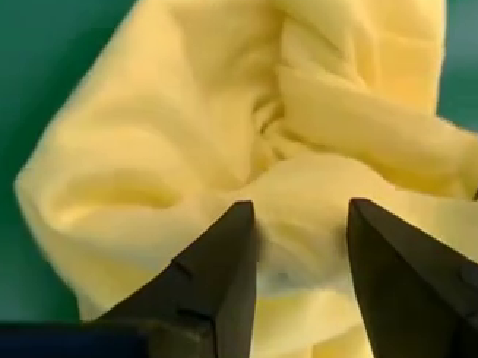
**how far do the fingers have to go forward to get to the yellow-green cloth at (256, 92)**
roughly 2.7 inches

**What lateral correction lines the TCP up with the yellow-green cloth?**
left by 0.4 inches

